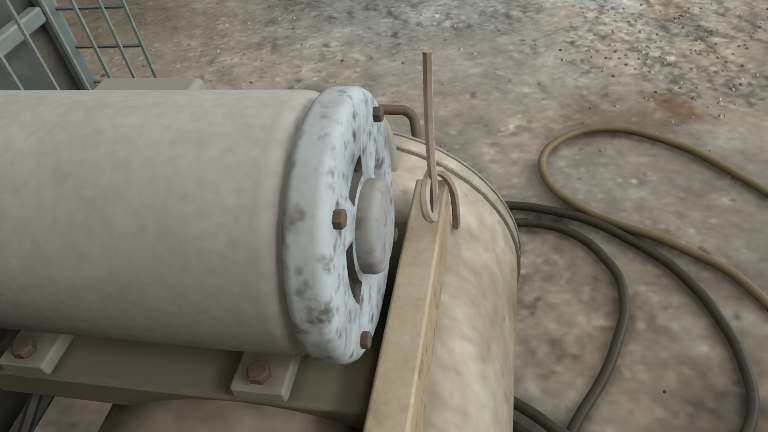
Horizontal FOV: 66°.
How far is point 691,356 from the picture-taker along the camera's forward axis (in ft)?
2.133

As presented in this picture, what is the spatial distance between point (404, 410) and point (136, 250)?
12.9 cm

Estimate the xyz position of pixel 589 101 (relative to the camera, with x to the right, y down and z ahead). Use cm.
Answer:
(34.7, -19.3, 100.5)

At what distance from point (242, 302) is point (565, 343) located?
0.534m

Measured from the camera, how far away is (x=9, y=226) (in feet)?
0.793

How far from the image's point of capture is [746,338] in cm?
65.8

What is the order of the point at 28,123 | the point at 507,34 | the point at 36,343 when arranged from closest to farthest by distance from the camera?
the point at 28,123 → the point at 36,343 → the point at 507,34

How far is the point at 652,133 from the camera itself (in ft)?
2.979

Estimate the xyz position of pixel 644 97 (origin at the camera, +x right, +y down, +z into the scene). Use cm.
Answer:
(43.4, -19.7, 99.2)

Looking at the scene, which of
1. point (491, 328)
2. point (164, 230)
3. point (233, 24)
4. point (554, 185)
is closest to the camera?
point (164, 230)

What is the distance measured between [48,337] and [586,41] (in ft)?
3.543

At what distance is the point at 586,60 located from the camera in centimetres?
109.6

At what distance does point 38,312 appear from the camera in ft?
0.850

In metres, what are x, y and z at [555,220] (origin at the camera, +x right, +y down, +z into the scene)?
(0.236, 0.006, 0.819)

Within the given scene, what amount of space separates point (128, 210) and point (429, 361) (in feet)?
0.539

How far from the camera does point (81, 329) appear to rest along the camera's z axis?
0.876ft

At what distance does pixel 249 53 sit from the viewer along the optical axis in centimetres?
127.0

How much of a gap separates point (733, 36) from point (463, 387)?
1.060m

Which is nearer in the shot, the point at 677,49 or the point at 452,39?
the point at 677,49

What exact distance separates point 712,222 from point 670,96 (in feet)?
0.967

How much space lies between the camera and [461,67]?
3.706 feet

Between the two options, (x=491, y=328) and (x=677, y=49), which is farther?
(x=677, y=49)

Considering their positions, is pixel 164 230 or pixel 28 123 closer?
pixel 164 230
